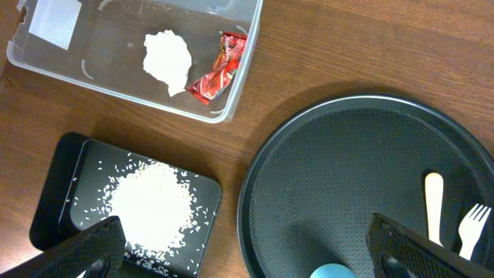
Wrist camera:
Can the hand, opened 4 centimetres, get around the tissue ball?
no

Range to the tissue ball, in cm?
38.8 centimetres

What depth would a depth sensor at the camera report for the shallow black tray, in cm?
40.7 centimetres

